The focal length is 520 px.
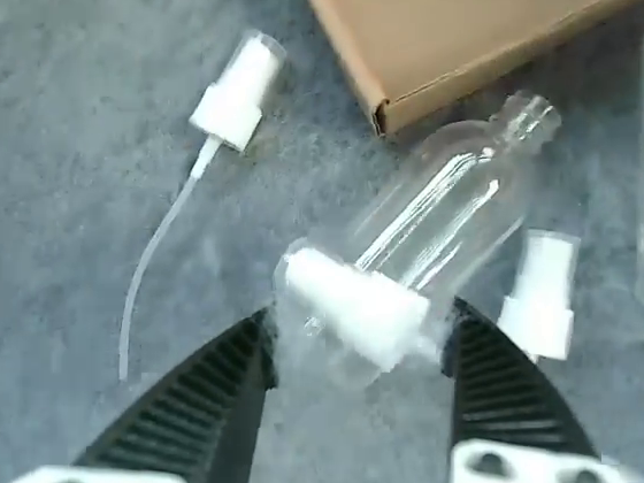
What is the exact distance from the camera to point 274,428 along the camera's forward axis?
20.6 cm

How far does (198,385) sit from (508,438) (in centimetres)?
5.7

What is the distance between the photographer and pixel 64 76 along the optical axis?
0.726 ft

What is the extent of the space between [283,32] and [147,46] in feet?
0.19

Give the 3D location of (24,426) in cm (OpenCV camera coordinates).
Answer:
(-13.1, 8.1, 22.5)

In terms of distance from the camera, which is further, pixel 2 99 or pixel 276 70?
pixel 2 99

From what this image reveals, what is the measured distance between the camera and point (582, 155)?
0.19 metres

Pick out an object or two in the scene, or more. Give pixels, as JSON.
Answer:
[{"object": "capless bottle", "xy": [445, 209]}]

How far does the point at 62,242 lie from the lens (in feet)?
0.73

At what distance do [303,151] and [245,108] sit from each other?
27 millimetres

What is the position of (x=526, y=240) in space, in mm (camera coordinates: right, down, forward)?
(73, 0, 188)

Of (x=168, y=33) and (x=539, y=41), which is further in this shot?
(x=168, y=33)

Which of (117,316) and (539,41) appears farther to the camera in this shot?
(117,316)

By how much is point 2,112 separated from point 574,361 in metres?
0.25

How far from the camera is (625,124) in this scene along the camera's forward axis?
7.27 inches

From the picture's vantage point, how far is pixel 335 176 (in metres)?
0.20

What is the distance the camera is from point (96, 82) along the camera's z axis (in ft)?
0.72

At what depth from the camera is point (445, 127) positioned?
195 millimetres
